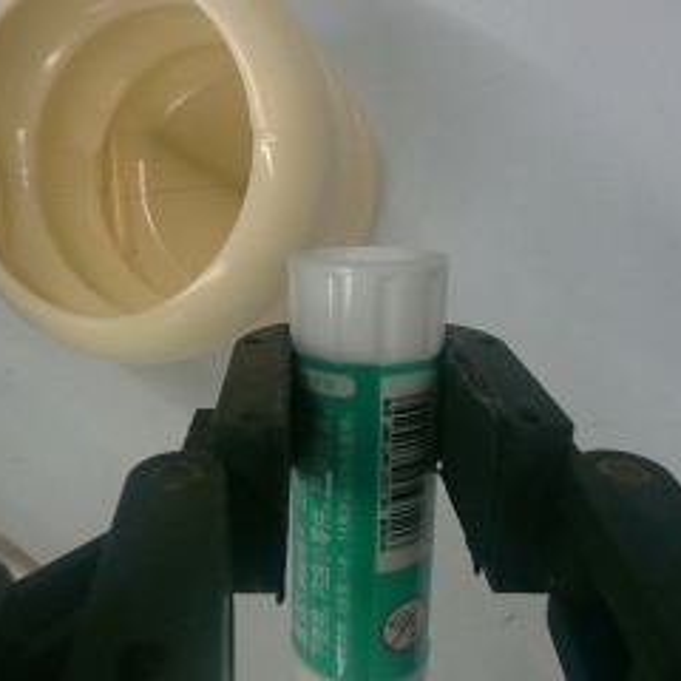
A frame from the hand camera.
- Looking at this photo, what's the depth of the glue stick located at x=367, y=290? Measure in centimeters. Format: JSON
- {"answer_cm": 8.2}
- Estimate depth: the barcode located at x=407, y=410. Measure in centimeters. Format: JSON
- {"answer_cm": 8.6}
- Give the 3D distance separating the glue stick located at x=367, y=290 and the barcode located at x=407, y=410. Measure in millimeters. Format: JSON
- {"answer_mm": 18}
